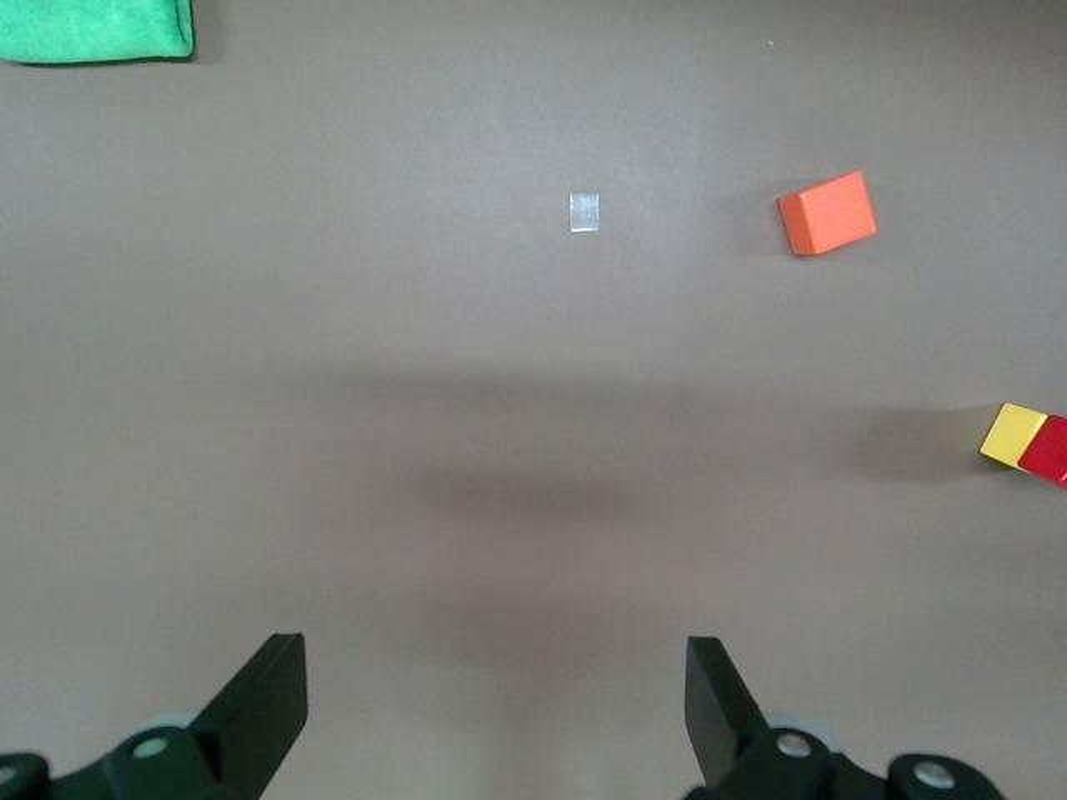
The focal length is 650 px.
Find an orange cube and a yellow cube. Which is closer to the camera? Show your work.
Orange cube: at (826, 212), depth ≈ 49.3 cm
Yellow cube: at (1014, 434), depth ≈ 55.1 cm
Compare the depths: 49.3 < 55.1
Answer: orange cube
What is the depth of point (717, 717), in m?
0.123
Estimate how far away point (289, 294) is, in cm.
55.6
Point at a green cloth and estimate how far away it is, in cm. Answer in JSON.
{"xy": [94, 25], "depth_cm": 48.8}
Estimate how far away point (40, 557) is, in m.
0.615
